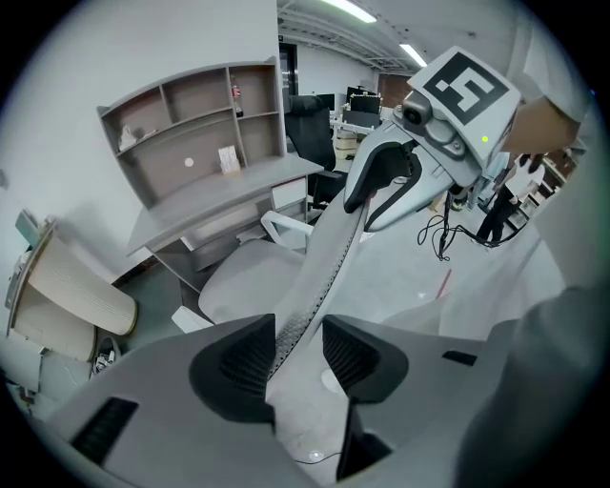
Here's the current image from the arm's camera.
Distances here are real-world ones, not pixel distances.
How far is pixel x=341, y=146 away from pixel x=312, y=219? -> It comes to 8.0 feet.
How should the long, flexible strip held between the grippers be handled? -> It should be held gently at both ends and moved in a coordinated manner, so that it is neither pulled taut nor sharply bent.
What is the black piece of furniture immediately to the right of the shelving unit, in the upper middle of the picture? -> A black office chair.
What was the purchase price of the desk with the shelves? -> The price of the desk cannot be determined from this photo.
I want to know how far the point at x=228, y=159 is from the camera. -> 2.2 feet, roughly.
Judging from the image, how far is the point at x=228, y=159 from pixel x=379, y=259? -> It comes to 4.3 feet.
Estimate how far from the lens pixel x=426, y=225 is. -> I'd estimate 4.7 feet.
